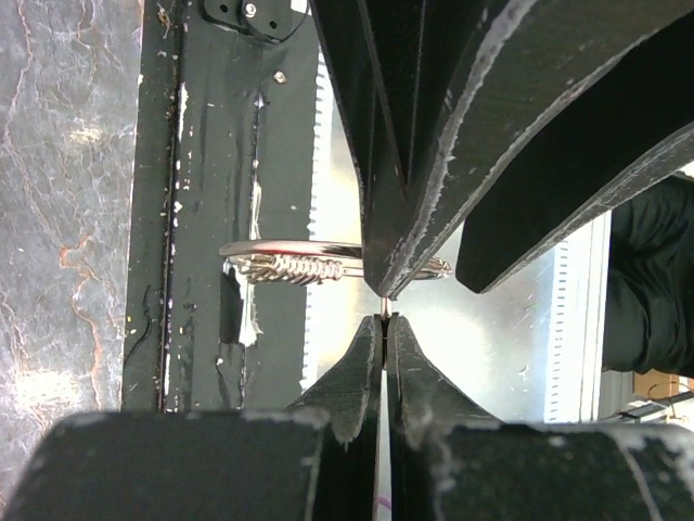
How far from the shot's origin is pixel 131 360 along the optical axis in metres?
0.36

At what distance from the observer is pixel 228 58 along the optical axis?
384 millimetres

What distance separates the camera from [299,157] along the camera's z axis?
41.4cm

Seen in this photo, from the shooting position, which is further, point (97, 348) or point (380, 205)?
point (97, 348)

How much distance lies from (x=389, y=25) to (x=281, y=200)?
337mm

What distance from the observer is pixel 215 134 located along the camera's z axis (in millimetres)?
382

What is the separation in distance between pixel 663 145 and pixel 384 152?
0.05 meters

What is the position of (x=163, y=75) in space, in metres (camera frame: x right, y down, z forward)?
(-0.138, -0.140, 0.368)

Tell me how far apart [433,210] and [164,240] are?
1.081ft

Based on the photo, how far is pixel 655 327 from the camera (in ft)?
2.57

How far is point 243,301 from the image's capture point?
1.295 ft

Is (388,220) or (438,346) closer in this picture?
(388,220)

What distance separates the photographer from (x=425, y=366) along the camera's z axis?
0.320ft

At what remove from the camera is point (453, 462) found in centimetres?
3.1

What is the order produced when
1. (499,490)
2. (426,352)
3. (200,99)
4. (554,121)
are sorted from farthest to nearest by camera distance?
(426,352)
(200,99)
(554,121)
(499,490)

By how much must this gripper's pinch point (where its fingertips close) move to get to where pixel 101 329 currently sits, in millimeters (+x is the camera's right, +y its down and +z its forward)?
(-188, 31, 204)

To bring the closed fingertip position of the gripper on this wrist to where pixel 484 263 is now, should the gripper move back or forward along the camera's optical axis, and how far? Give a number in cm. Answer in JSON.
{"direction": "back", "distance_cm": 2.4}

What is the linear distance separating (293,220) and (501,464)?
1.281 ft

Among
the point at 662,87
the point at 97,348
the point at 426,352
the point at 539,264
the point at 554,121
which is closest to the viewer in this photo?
the point at 662,87

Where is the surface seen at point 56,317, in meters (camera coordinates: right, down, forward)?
(-0.198, 0.039, 0.339)

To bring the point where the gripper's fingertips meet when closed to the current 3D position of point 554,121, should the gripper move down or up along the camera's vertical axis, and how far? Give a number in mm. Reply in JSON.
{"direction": "up", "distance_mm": 49}

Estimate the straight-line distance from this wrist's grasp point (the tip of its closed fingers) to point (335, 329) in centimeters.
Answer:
29.6

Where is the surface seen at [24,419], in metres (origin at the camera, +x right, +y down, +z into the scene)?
(-0.215, 0.107, 0.333)

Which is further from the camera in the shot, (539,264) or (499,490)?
(539,264)

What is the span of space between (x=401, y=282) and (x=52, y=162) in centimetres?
31.5

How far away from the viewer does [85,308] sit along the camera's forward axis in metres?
0.35

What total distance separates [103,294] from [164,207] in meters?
0.08
